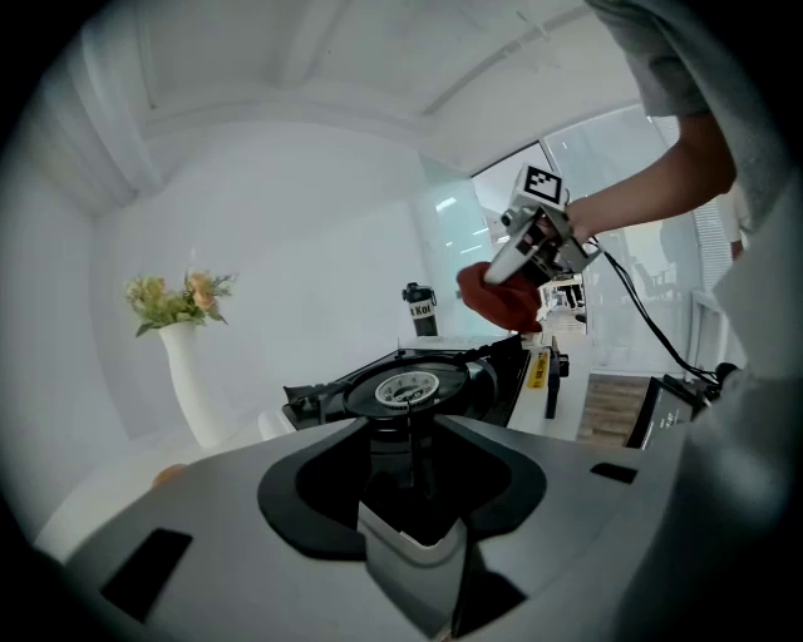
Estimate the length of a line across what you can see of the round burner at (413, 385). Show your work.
Actual span ≈ 5.5 cm
Edge pixels: (382, 403), (433, 374)
Apparent span = √((433 - 382)² + (403 - 374)²) = 59 px
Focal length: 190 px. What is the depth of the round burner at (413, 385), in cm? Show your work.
Depth = focal length · actual span / apparent span = 190 · 5.5 / 59 = 17.7 cm
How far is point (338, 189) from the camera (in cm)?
101.0
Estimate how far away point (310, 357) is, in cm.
94.4
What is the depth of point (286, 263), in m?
0.872
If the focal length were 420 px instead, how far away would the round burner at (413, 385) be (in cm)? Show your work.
Depth = focal length · actual span / apparent span = 420 · 5.5 / 59 = 39.2 cm
